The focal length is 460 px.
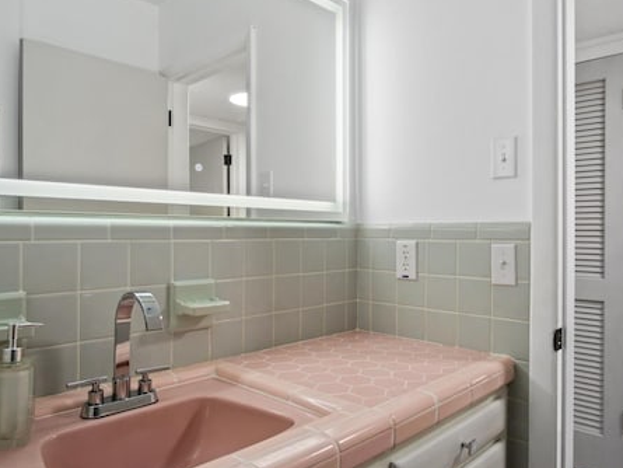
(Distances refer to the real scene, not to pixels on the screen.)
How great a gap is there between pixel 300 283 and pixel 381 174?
0.48 m

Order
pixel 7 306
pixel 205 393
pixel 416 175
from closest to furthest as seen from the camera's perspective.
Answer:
pixel 7 306 → pixel 205 393 → pixel 416 175

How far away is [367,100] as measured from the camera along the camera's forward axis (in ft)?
5.47

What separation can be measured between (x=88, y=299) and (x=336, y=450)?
24.3 inches

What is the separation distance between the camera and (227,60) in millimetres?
1330

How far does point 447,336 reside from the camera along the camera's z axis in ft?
4.61

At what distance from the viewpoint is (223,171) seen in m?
1.31

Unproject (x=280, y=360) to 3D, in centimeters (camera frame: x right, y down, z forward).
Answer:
(-8, 34, 126)

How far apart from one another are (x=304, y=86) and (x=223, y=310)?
0.81m

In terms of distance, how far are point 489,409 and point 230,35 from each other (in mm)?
1233

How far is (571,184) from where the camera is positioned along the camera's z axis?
1246mm

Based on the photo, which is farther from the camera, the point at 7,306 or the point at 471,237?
the point at 471,237

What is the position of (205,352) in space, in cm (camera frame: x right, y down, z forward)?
(-28, 31, 123)

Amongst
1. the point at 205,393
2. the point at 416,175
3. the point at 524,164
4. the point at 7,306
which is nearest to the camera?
the point at 7,306

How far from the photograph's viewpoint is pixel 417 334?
4.86 feet

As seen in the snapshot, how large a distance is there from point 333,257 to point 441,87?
2.14 ft

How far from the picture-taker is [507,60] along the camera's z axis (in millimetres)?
1292

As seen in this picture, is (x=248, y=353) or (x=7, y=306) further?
(x=248, y=353)

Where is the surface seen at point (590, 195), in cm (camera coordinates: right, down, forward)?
(143, -20, 231)

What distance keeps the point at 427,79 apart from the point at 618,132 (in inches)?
54.0

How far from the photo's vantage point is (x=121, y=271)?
1.06 metres

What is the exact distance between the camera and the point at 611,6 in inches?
80.3

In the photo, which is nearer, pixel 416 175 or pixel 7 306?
pixel 7 306
